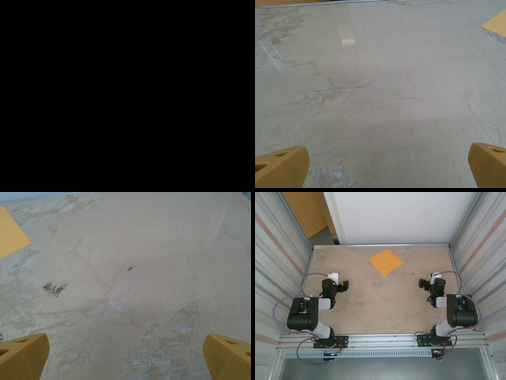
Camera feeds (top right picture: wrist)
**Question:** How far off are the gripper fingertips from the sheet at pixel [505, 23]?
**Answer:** 332 millimeters.

